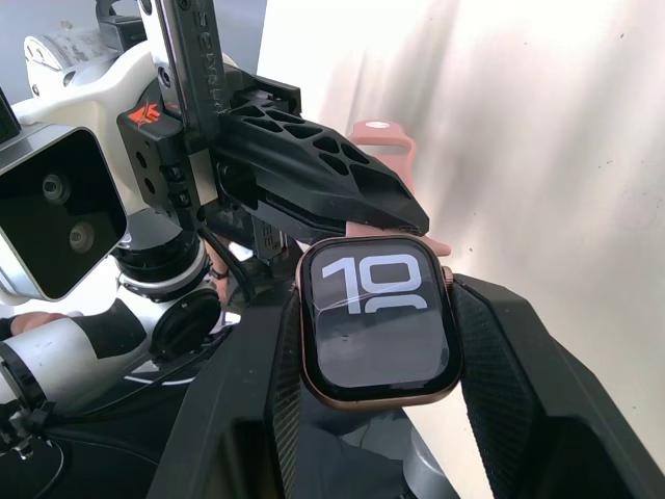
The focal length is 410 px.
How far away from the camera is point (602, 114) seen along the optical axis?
0.125m

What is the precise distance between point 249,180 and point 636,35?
4.78 inches

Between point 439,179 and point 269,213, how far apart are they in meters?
0.096

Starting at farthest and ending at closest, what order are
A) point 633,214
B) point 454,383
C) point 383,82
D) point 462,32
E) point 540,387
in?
point 383,82
point 462,32
point 633,214
point 454,383
point 540,387

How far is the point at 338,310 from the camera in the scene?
9.3 centimetres

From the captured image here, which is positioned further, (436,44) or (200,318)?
(200,318)

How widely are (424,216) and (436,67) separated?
11.6 centimetres

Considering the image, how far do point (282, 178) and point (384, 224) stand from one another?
0.106 feet

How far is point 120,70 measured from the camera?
5.40 inches

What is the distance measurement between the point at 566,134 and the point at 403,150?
0.187ft

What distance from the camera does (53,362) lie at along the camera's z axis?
0.870ft

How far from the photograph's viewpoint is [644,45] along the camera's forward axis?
11.5cm

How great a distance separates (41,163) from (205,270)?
0.206 m

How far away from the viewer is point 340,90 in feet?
1.026

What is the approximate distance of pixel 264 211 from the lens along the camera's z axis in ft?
0.449

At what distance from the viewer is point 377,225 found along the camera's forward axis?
11.2 centimetres

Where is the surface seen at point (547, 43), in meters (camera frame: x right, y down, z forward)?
(0.075, -0.072, 0.144)

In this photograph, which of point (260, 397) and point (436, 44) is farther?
point (436, 44)

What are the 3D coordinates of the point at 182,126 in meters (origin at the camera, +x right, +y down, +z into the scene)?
(-0.047, -0.037, 0.127)

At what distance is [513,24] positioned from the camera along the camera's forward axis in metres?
0.158

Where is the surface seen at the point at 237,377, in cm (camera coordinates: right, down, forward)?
(-1.5, 2.1, 6.5)

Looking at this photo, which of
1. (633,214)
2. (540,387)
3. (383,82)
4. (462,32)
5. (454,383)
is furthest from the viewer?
(383,82)

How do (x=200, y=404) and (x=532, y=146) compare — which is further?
(x=532, y=146)
